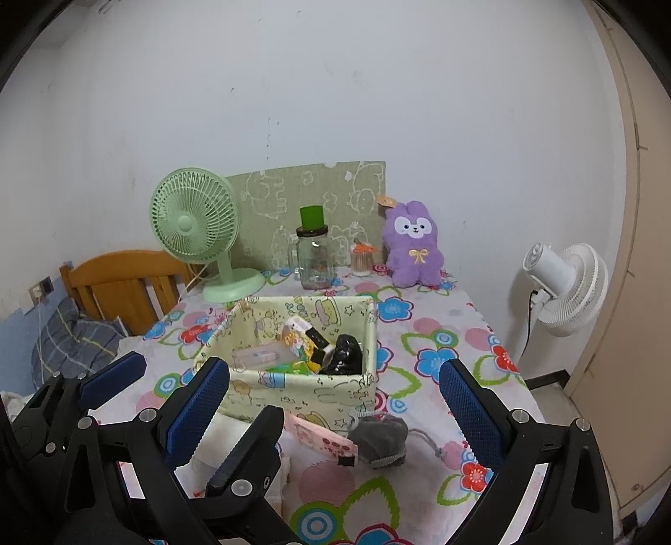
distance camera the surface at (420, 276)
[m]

0.555 metres, roughly.

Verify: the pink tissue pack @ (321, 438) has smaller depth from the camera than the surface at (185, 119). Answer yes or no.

yes

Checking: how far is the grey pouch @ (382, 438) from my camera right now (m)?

The depth is 0.207 metres.

